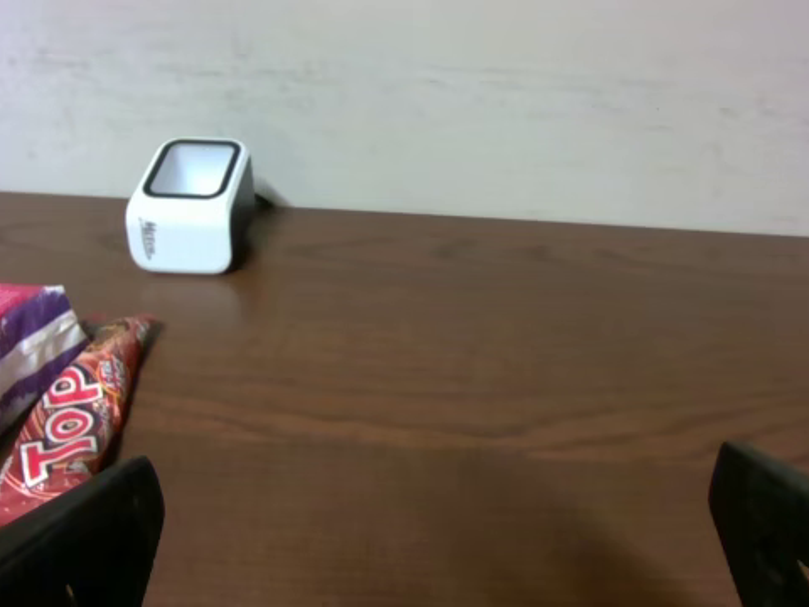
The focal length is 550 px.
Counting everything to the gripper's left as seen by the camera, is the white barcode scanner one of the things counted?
yes
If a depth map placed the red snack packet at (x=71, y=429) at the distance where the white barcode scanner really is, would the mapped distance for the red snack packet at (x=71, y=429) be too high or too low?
too high
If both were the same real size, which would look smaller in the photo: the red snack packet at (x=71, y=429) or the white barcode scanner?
the white barcode scanner
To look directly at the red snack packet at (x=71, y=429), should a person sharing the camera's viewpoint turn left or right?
left
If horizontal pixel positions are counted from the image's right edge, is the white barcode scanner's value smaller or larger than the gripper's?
larger
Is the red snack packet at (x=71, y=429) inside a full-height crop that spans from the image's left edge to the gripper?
yes
